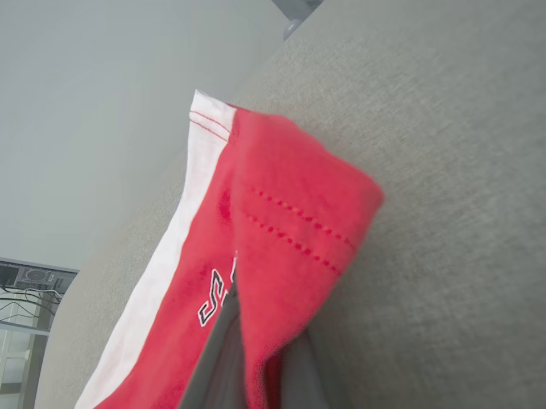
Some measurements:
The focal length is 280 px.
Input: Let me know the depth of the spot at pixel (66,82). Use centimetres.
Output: 46.0 centimetres
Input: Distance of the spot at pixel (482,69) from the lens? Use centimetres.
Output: 8.9 centimetres
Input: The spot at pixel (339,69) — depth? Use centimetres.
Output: 13.8 centimetres
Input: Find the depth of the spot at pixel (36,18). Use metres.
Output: 0.387 metres
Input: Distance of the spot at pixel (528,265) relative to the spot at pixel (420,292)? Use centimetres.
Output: 2.5 centimetres
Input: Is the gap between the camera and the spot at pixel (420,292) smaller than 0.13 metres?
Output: Yes
